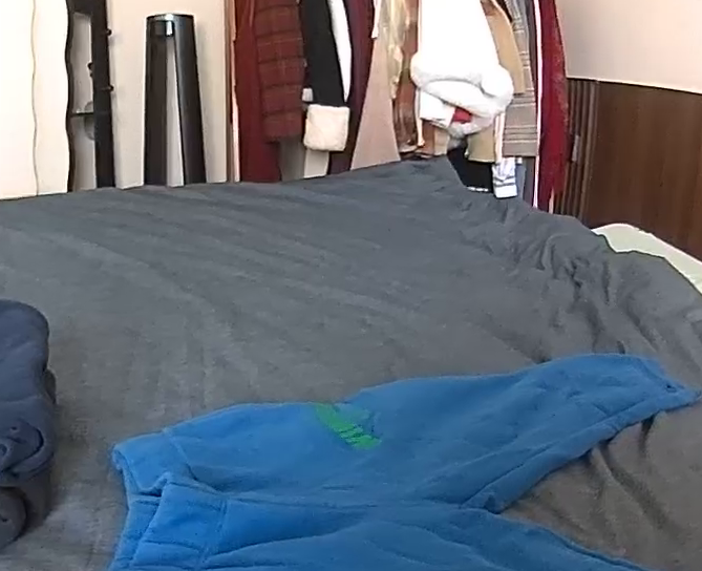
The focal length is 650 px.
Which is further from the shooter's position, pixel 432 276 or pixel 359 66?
pixel 359 66

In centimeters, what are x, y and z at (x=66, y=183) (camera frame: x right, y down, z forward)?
(-81.6, -34.0, 179.8)

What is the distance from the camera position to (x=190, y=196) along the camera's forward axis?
4.554 ft

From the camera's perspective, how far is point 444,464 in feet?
1.458

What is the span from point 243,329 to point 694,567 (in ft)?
1.625

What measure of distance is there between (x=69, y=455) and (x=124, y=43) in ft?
5.457

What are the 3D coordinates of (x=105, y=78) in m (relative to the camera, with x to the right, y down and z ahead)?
(-0.680, -0.658, 1.791)

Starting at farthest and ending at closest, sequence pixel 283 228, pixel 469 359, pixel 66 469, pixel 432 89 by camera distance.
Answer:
pixel 432 89
pixel 283 228
pixel 469 359
pixel 66 469

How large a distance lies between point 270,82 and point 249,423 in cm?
127.2

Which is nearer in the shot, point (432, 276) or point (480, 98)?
point (432, 276)

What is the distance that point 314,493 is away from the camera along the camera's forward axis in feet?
1.275

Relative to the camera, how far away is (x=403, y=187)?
155.9cm

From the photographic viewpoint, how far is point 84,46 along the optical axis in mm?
1735

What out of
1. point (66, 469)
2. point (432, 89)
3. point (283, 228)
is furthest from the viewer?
point (432, 89)

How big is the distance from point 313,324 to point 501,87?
1.129m

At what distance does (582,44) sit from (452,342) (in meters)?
1.355

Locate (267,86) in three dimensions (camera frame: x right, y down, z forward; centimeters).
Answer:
(-18.2, -50.7, 157.8)

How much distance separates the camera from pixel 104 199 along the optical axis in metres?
1.345

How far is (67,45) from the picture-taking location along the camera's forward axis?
66.25 inches

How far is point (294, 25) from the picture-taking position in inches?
60.20

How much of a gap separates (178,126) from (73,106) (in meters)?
0.320

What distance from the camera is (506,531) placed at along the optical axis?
36.3cm

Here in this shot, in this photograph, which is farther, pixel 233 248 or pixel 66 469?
pixel 233 248
